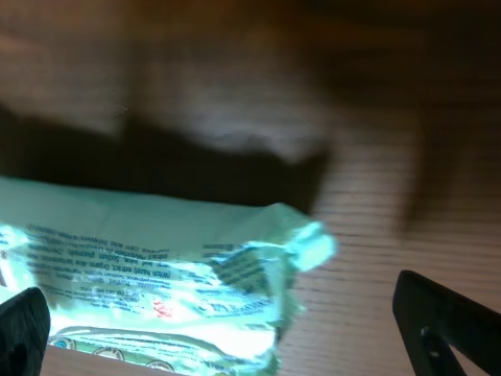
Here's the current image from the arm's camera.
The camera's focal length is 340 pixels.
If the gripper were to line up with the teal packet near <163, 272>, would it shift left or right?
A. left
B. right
A

